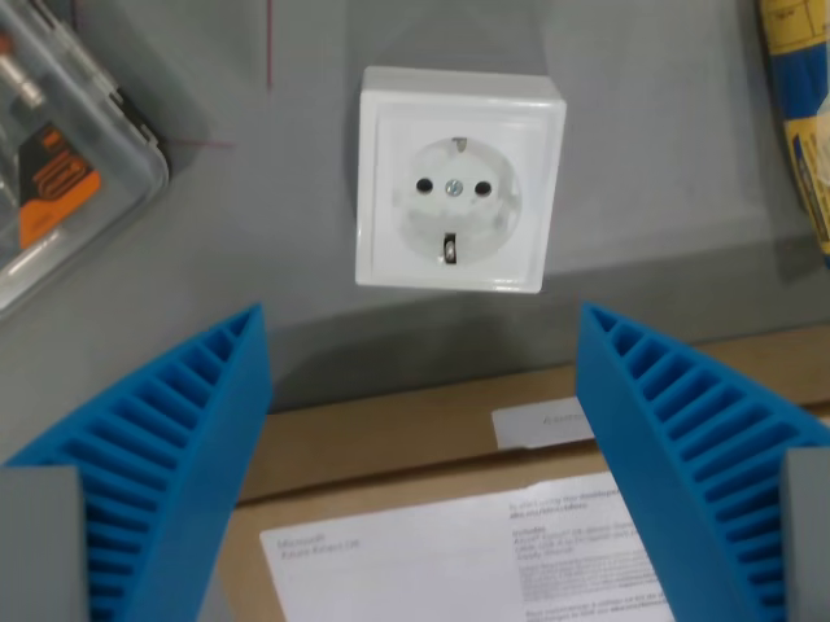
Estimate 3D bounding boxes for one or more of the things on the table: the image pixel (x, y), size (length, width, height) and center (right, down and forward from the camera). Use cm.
1. white power socket: [458, 170]; [6.2, 6.0, 5.0]; [1.2, -4.5, 26.0] cm

